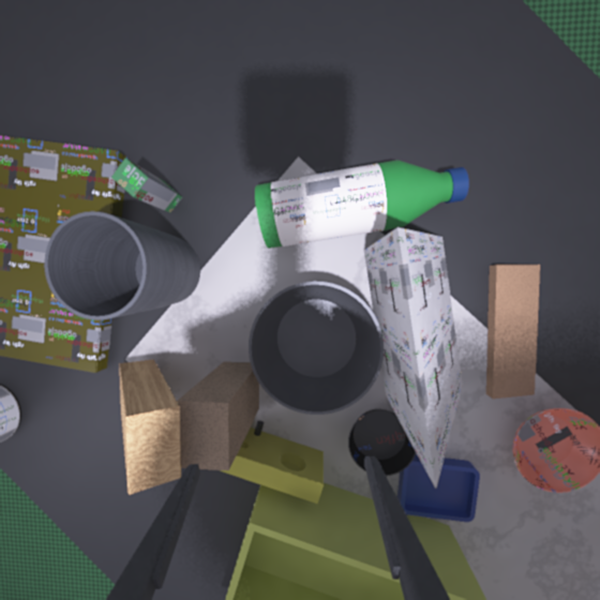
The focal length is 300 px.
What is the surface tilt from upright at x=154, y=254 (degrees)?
0
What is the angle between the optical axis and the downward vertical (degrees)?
6
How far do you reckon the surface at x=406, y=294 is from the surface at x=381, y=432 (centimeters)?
21.2
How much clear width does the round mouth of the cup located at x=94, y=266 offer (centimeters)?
7.7
